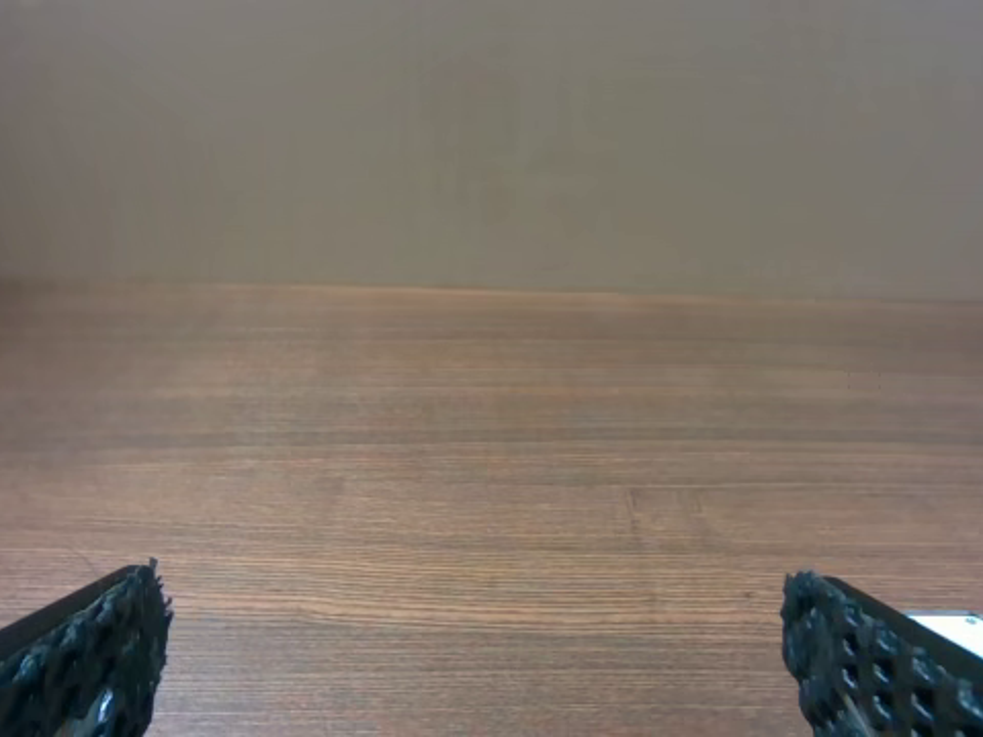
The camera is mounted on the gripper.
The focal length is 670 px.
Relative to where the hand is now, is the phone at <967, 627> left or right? right
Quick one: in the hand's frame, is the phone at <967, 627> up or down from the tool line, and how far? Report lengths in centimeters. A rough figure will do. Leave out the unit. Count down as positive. 16
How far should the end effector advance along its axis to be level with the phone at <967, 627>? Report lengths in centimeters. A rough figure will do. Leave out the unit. 14
